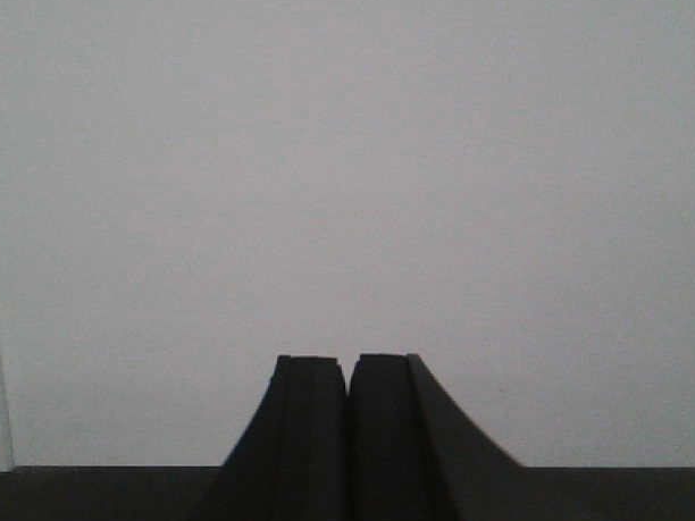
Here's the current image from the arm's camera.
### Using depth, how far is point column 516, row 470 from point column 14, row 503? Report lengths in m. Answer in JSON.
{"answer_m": 0.813}

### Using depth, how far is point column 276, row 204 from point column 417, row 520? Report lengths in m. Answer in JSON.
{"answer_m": 0.642}

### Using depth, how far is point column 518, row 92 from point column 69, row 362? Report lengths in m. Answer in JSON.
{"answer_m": 0.667}

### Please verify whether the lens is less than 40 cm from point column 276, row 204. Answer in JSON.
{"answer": false}

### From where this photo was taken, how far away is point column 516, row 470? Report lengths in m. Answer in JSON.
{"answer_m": 0.077}

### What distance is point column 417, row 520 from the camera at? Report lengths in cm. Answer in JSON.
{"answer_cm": 7.2}

